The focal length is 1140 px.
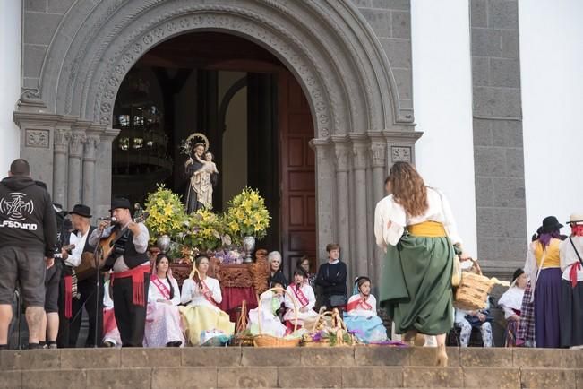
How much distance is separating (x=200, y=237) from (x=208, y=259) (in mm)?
1013

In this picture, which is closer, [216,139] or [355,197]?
[355,197]

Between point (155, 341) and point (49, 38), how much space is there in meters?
4.02

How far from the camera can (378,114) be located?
1434 centimetres

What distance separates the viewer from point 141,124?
895 inches

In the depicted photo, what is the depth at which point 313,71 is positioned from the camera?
1470 centimetres

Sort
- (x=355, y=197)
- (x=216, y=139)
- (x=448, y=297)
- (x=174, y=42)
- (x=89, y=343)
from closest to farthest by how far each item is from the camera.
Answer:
(x=448, y=297) → (x=89, y=343) → (x=355, y=197) → (x=174, y=42) → (x=216, y=139)

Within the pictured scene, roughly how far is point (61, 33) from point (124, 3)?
909 mm

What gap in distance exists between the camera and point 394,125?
14289 mm

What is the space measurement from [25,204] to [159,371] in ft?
6.57

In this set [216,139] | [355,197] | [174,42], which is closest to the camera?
[355,197]

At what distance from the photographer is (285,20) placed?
14.6 meters

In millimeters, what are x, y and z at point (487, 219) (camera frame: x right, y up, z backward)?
(2513, -316, -14570)

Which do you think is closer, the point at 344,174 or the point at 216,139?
the point at 344,174

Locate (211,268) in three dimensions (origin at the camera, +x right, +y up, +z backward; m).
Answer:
(-0.95, -0.88, -13.59)

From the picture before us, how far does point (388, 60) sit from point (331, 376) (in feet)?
22.4

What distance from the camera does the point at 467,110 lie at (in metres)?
14.7

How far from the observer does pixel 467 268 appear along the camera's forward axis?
44.7ft

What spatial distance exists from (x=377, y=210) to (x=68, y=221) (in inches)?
146

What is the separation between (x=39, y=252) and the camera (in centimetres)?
937

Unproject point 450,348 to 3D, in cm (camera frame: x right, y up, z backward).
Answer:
(126, -122, -900)

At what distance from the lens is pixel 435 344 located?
29.9 feet

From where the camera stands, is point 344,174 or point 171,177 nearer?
point 344,174
